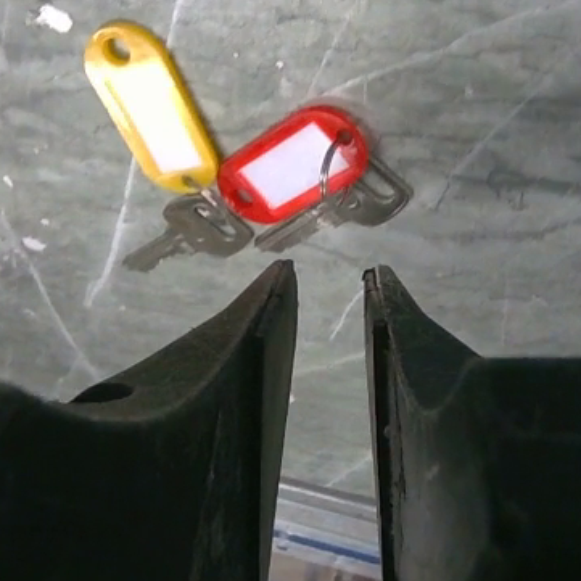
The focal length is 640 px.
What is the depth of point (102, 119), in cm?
16.8
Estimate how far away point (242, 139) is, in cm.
16.2
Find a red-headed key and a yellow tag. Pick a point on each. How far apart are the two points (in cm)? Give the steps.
Red-headed key: pixel (269, 182), depth ≈ 16.6 cm
Yellow tag: pixel (129, 66), depth ≈ 15.1 cm
Offset across the image ≈ 4.2 cm
Depth offset = 16.6 - 15.1 = 1.5 cm
Total distance = √(offset across the image² + depth offset²) = √(4.2² + 1.5²) = 4.5 cm
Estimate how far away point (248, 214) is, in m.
0.175
